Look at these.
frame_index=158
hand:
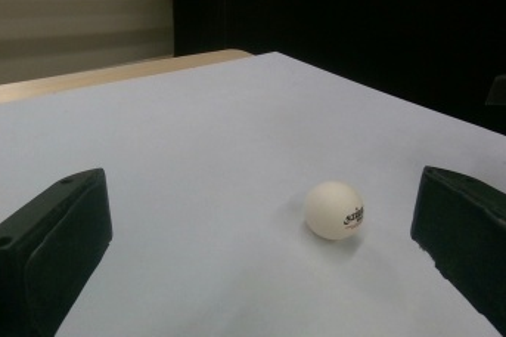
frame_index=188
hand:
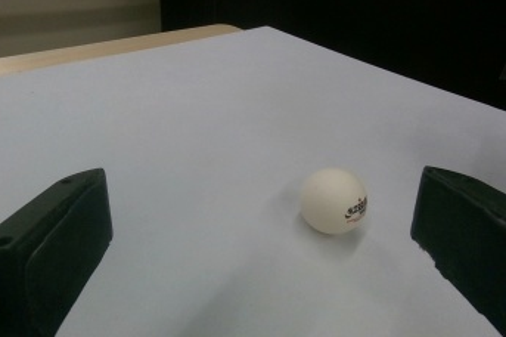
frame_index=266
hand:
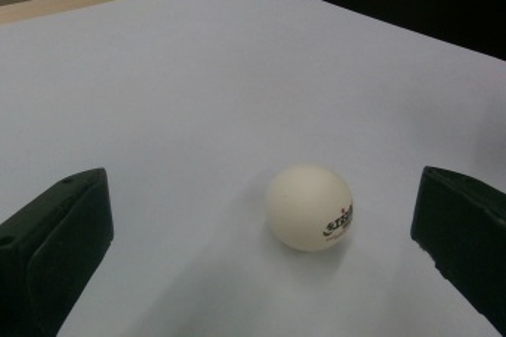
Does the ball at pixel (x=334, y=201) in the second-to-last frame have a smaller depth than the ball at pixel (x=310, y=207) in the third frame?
No.
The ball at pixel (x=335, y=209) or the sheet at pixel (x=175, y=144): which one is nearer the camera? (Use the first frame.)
The ball.
